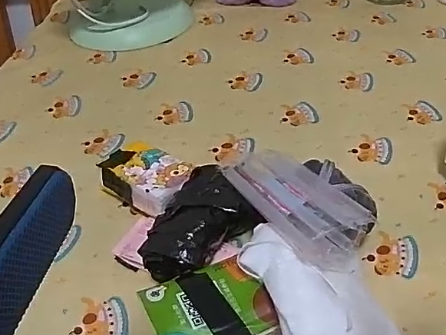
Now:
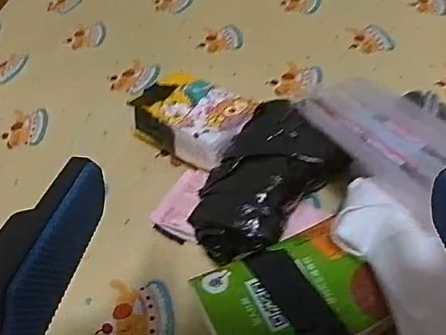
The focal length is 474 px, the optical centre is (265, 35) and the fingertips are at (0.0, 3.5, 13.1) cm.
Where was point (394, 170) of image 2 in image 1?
[283, 218]
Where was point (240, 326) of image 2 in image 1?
[171, 324]
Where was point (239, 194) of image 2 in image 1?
[174, 233]
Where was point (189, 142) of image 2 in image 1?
[142, 196]
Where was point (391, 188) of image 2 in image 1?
[280, 231]
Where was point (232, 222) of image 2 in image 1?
[169, 253]
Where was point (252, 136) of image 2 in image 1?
[188, 192]
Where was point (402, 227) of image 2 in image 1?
[287, 259]
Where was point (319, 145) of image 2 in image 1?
[235, 199]
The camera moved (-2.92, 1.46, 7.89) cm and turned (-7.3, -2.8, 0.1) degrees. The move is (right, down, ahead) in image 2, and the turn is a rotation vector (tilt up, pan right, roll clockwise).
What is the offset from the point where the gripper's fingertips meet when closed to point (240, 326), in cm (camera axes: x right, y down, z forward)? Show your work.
Same point in image 1: (171, 324)
Lens distortion: too large to triangulate
Estimated depth ≈ 15.4 cm
Right of the camera ≈ -0.9 cm
Down from the camera ≈ 10.9 cm
Offset = (right, down, depth) − fingertips = (-0.9, 10.9, 15.4) − (0.0, 3.5, 13.1) = (-0.9, 7.4, 2.3) cm
Is that point where the fingertips would close? no
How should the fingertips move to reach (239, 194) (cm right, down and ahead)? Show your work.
Same point in image 1: (174, 233)
Lens distortion: too large to triangulate
Estimated depth ≈ 19.8 cm
Right of the camera ≈ -1.1 cm
Down from the camera ≈ 6.9 cm
Offset = (right, down, depth) − fingertips = (-1.1, 6.9, 19.8) − (0.0, 3.5, 13.1) = (-1.1, 3.4, 6.7) cm
Is that point where the fingertips would close? no
